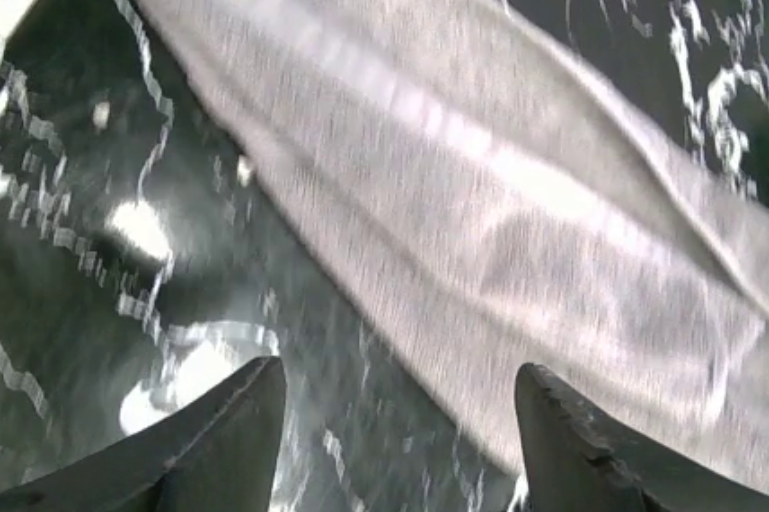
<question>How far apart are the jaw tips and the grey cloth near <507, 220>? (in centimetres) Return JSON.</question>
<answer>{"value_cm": 13.4}</answer>
